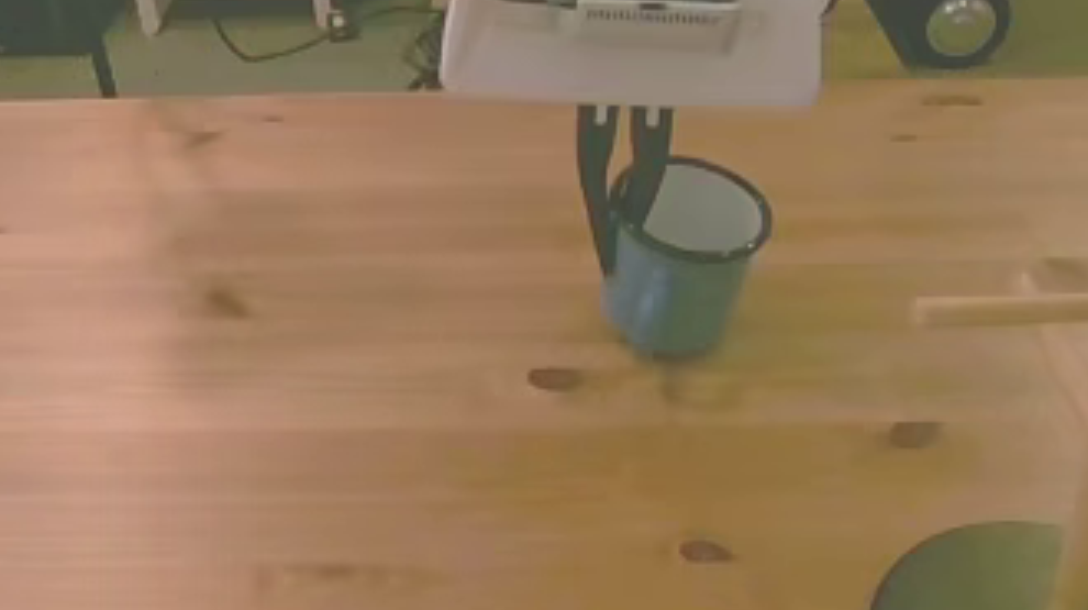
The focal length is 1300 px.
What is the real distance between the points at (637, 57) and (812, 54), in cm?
9.1
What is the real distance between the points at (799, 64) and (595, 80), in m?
0.107
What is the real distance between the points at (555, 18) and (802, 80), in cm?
13.4
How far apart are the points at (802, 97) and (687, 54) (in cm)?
6.6
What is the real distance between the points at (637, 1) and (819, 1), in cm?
9.3
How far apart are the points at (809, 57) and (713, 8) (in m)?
0.057
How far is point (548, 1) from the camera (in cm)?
66.4
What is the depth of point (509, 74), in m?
0.673
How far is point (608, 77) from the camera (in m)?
0.674
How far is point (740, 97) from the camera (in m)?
0.680
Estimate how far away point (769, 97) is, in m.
0.680
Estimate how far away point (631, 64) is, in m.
0.673
